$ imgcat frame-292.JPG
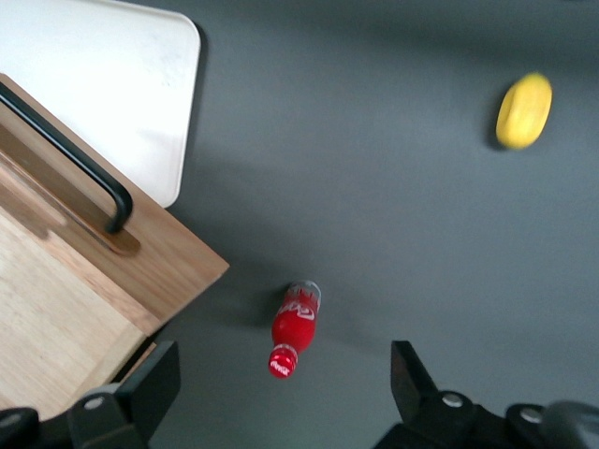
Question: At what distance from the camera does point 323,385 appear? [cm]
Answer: approx. 57.8 cm

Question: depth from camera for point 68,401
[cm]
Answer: approx. 36.1 cm

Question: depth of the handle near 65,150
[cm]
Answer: approx. 24.4 cm

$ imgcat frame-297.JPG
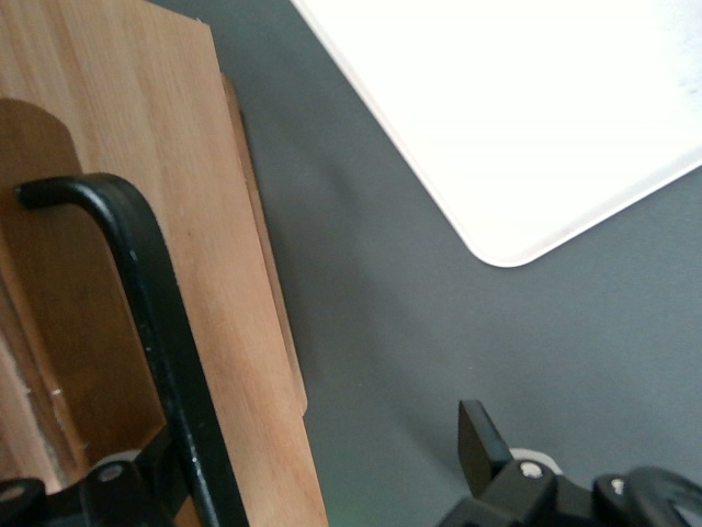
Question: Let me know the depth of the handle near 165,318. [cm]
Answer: approx. 11.1 cm

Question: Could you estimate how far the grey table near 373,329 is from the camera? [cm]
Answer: approx. 41.1 cm

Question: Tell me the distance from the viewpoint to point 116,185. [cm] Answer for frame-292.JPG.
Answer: approx. 25.7 cm

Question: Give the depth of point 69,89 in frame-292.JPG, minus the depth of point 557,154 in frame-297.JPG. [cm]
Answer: 20.6 cm

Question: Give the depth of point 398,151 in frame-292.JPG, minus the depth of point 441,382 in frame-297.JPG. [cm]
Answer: 8.8 cm

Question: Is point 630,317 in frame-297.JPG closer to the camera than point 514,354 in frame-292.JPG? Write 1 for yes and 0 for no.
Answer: 1

